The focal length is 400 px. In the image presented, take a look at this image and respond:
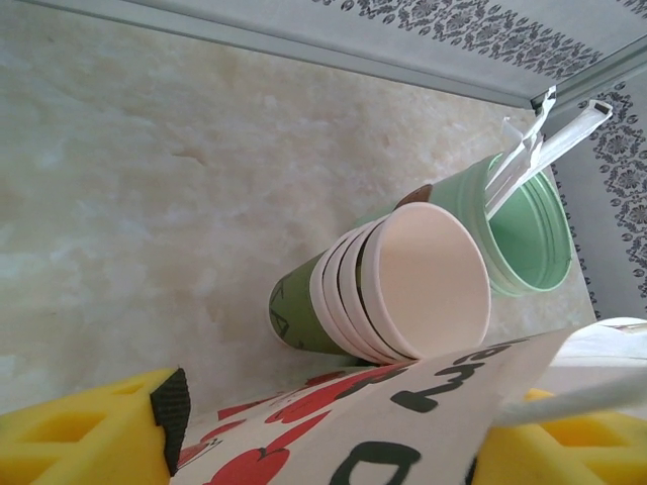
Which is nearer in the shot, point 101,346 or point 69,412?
point 69,412

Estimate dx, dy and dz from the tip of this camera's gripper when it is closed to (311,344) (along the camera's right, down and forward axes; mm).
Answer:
(-4, 36, 190)

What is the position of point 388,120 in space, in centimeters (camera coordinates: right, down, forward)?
(8.4, -14.6, 46.4)

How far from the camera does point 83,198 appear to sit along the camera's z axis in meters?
0.275

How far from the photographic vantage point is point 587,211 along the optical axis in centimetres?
68.5

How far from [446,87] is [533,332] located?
0.357 meters

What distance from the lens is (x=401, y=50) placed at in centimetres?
50.1

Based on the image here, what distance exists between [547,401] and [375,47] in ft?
1.622

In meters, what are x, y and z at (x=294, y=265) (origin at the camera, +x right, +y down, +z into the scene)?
(-0.019, 0.017, 0.351)

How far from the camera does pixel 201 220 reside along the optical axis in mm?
316

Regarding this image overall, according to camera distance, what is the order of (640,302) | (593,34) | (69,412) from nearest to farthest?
(69,412), (593,34), (640,302)

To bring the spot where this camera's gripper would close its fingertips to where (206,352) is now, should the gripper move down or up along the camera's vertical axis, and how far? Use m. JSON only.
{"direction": "down", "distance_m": 0.045}

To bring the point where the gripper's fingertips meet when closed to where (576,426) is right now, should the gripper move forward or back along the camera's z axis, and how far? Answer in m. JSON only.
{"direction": "back", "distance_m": 0.022}

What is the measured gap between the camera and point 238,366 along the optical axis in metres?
0.304

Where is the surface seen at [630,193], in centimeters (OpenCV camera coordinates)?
(50.6, -8.4, 63.4)

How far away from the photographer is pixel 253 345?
0.314 meters

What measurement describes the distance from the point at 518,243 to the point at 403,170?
16.4cm

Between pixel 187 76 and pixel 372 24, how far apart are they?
0.229 meters

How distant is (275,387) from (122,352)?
118 mm

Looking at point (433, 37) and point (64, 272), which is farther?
point (433, 37)

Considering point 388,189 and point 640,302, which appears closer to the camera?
point 388,189

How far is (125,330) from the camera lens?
269 mm

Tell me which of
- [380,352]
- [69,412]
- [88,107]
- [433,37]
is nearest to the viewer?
[69,412]

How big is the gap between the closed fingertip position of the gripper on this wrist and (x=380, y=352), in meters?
0.131

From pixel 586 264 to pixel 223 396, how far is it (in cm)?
67.9

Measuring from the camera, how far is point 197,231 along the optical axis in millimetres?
313

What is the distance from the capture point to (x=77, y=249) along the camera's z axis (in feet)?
0.872
